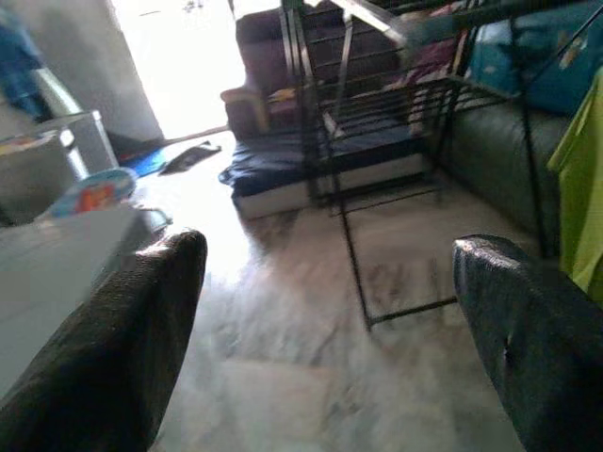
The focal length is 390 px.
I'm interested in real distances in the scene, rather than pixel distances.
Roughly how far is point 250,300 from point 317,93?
0.710 m

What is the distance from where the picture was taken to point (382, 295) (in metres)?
1.197

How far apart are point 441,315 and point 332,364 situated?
0.344 m

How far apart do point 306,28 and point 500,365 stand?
1.017 m

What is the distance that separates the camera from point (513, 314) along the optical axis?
74mm

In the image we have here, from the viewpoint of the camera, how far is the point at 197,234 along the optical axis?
0.313 feet

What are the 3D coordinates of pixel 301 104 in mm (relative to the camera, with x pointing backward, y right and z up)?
(-1256, -12, 394)

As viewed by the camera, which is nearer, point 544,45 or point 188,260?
point 188,260

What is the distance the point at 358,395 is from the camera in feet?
3.078

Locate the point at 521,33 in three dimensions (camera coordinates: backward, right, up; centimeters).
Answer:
(-110.5, 62.7, 55.4)

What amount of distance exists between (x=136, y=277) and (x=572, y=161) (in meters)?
0.782

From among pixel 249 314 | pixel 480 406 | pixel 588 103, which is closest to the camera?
pixel 588 103

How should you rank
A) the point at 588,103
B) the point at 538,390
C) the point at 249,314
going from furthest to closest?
the point at 249,314
the point at 588,103
the point at 538,390

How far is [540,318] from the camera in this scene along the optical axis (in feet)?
0.216

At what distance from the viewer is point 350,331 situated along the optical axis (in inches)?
43.42

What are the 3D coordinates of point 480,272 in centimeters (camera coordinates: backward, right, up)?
(-8.6, 3.9, -1.1)

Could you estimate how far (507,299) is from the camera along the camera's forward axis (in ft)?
0.248

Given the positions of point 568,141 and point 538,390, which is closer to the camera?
point 538,390

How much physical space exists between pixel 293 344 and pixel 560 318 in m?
1.096

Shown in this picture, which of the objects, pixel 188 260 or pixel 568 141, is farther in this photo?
pixel 568 141

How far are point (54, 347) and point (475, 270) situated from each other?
84mm

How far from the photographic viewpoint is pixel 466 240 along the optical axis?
0.101m

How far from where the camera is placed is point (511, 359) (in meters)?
0.074
